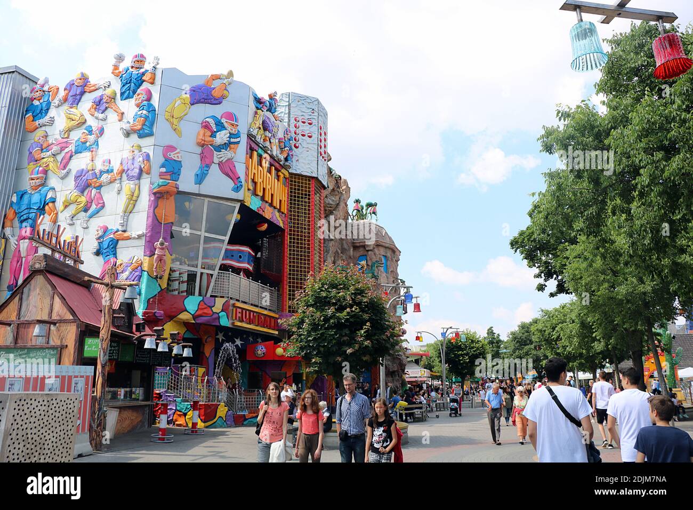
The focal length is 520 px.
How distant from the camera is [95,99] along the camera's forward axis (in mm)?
27016

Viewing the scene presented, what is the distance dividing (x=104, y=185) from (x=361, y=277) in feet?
48.6

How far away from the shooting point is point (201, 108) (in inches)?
1001

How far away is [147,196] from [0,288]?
11104 mm

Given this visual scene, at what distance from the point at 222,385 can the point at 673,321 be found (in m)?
19.8

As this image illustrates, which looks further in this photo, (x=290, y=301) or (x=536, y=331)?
(x=536, y=331)

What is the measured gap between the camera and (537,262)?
36.1m

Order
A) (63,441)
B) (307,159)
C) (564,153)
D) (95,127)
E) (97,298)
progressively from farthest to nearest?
(307,159) → (95,127) → (97,298) → (564,153) → (63,441)

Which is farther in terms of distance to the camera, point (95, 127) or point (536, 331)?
point (536, 331)

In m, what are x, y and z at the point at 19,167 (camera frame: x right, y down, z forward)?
(-18.42, -4.92, 29.33)

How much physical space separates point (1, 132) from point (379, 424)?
30799mm

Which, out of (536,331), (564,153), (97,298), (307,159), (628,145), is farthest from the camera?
(536,331)

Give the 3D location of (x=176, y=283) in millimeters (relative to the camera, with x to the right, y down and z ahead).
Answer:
(-7959, 1333, 24297)

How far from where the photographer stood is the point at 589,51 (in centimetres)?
603

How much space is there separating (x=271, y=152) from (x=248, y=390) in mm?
12515

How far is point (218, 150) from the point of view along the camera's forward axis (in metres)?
25.1

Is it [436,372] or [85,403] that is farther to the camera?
[436,372]

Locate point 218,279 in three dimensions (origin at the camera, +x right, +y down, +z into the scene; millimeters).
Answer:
(-6204, 1179, 25266)

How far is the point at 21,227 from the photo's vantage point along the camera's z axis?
2789cm

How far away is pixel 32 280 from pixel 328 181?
2126 centimetres

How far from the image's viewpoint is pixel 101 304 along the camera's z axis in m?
20.5

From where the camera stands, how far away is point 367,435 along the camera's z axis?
6.77m

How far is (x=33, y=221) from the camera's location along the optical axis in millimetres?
27469
